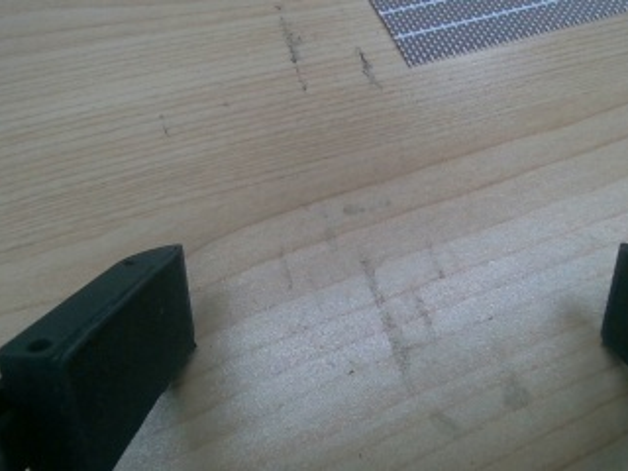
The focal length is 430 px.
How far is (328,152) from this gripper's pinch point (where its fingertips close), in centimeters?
3.7

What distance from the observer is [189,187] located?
0.405 feet

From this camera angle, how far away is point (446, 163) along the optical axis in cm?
11.9

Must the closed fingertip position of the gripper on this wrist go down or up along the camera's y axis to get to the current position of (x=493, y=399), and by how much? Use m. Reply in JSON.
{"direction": "down", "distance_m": 0.029}

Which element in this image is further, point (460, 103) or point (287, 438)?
point (460, 103)

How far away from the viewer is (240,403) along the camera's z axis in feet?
0.32

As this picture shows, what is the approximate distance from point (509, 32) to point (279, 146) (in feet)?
0.29

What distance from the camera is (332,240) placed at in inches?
4.40

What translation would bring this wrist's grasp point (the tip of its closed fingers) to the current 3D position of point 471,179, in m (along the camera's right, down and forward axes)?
(0.024, -0.023, 0.003)

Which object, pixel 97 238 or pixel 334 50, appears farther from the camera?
pixel 334 50

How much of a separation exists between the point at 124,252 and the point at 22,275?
2.6 cm

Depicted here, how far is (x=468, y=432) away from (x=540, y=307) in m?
0.04

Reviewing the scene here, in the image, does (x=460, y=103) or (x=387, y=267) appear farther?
(x=460, y=103)

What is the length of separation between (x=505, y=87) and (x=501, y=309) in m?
0.07

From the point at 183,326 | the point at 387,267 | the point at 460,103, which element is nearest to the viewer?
the point at 183,326

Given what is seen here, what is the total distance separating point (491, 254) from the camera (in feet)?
0.35

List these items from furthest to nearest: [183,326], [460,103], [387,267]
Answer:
[460,103]
[387,267]
[183,326]

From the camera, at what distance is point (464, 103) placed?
0.13m

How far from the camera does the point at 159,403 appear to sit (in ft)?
0.32

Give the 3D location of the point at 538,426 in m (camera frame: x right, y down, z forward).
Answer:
(0.049, 0.042, 0.088)

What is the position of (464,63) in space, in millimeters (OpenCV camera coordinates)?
(49, -56, 134)

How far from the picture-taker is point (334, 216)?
115mm

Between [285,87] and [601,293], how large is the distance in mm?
107

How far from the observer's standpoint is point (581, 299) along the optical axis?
98 mm

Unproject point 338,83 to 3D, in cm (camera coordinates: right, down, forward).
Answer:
(0.8, -4.8, 13.5)

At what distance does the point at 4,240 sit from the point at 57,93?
0.170ft

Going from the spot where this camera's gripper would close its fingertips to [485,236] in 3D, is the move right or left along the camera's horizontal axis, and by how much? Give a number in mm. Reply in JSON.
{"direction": "right", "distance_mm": 25}
